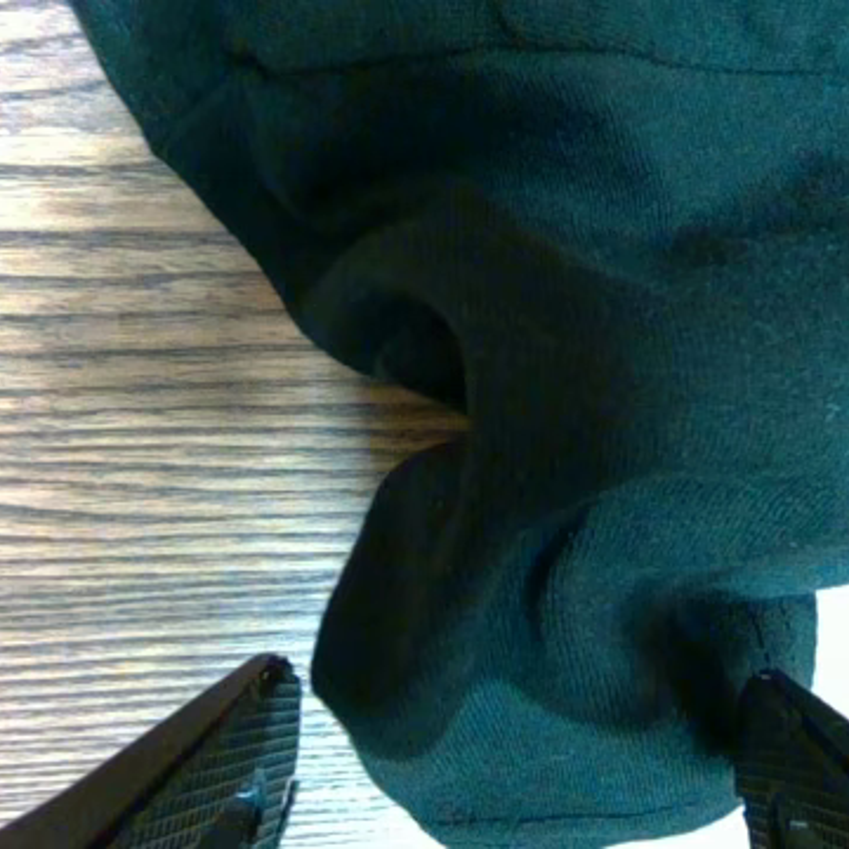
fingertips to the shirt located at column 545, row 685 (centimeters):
0.5
